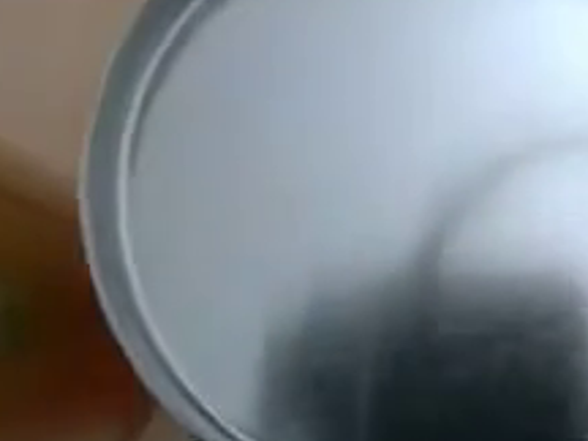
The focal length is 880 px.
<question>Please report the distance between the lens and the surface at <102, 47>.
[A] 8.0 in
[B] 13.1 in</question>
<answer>[A]</answer>
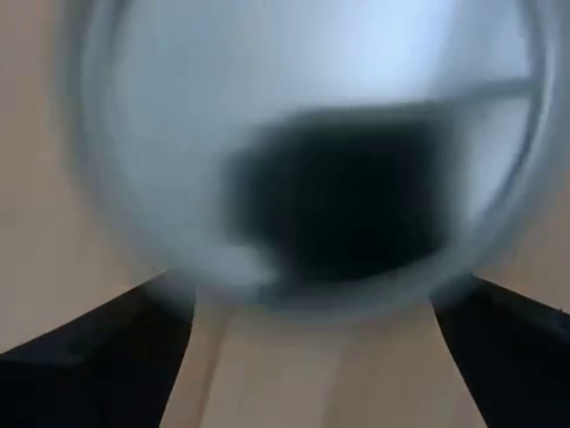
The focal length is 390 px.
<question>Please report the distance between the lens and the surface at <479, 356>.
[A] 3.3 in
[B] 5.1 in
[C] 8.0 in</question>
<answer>[A]</answer>
